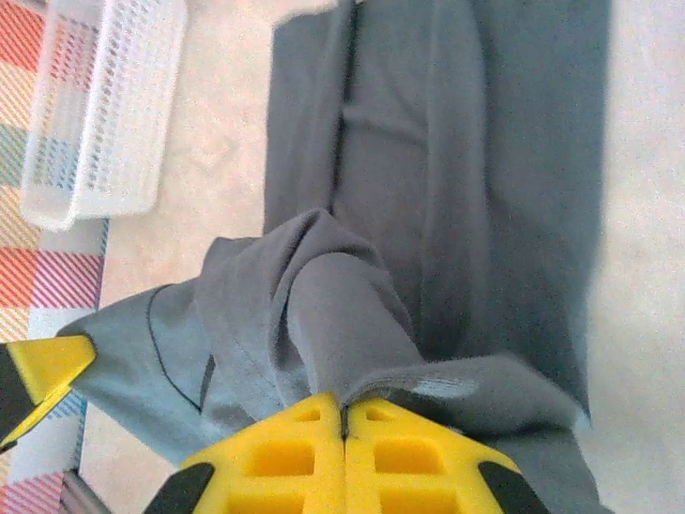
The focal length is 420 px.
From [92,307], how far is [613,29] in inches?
29.38

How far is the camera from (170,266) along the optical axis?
0.50m

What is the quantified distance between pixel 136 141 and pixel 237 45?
16.5cm

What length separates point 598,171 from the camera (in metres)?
0.22

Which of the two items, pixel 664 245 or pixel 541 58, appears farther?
pixel 541 58

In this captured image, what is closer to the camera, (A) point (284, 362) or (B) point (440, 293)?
(A) point (284, 362)

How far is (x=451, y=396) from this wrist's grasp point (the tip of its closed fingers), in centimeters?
2.6

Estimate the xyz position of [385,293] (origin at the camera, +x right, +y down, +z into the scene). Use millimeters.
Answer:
(17, 13, 152)

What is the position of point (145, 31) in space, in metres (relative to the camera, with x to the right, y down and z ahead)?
(-0.220, -0.260, 0.477)

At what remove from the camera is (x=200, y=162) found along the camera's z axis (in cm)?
48.2

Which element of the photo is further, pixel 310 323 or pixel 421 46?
pixel 421 46

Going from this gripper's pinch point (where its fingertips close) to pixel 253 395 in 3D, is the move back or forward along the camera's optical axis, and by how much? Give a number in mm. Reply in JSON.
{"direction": "forward", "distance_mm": 101}

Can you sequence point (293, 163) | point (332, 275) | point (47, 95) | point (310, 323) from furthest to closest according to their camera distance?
point (47, 95) → point (293, 163) → point (332, 275) → point (310, 323)

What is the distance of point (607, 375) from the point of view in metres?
0.21

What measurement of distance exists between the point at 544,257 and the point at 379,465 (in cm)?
19.5

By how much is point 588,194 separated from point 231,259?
0.19 m

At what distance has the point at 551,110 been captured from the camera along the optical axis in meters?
0.24

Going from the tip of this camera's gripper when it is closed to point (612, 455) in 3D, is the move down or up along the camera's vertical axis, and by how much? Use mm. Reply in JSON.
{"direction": "down", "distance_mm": 60}

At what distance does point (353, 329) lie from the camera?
0.12 metres

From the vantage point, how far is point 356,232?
1.049 ft

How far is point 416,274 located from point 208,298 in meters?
0.14

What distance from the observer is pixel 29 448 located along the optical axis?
62.9 cm

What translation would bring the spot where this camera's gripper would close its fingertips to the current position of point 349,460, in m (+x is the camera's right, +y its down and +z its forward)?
(0.000, -0.004, -0.028)

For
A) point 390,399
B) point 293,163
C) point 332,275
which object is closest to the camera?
point 390,399

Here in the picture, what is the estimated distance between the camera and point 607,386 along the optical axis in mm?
206

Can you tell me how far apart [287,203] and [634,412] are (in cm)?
28.1

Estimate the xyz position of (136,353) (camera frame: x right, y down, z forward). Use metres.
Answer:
(-0.114, 0.054, 0.237)
